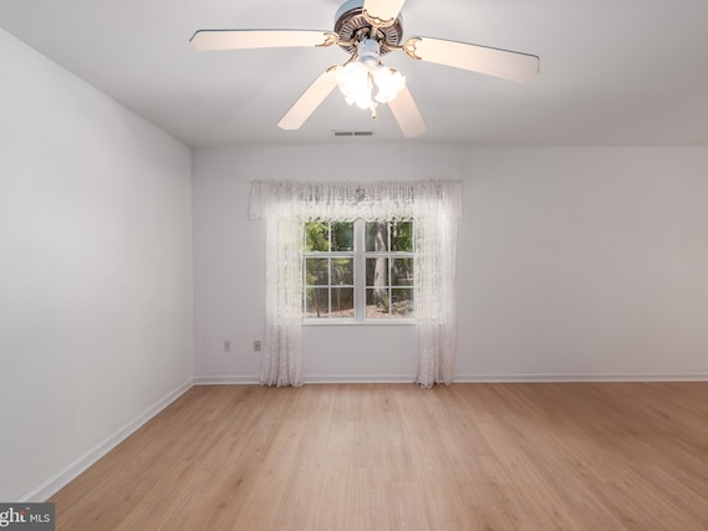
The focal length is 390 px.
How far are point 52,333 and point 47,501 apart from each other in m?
0.90

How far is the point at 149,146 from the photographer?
3.28 m

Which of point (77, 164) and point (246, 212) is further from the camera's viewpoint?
point (246, 212)

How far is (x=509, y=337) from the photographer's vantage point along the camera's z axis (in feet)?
13.0

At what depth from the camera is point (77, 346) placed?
2.46 metres

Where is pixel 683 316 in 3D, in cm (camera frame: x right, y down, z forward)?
(343, 53, 393)

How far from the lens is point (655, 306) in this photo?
3.94 metres

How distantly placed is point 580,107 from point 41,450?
4.08m

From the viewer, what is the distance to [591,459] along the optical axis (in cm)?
248

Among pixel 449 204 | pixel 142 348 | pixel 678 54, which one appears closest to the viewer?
pixel 678 54

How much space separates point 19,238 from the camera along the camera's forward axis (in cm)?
204

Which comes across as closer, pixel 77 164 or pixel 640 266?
pixel 77 164

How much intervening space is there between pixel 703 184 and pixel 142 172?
5.35 m

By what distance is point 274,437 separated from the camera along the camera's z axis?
2.88m

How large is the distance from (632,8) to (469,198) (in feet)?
7.66

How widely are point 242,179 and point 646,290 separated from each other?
4325 millimetres

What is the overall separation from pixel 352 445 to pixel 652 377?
3.36 meters

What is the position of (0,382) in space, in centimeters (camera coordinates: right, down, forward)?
(-169, 56, 193)

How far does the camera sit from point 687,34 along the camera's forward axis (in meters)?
1.86

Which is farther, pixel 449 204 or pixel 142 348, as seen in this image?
pixel 449 204

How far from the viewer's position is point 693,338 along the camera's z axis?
3.93 m

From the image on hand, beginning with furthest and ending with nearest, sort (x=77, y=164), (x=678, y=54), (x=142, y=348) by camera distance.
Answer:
1. (x=142, y=348)
2. (x=77, y=164)
3. (x=678, y=54)

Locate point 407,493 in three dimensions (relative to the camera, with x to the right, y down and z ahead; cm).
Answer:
(30, 127, 217)
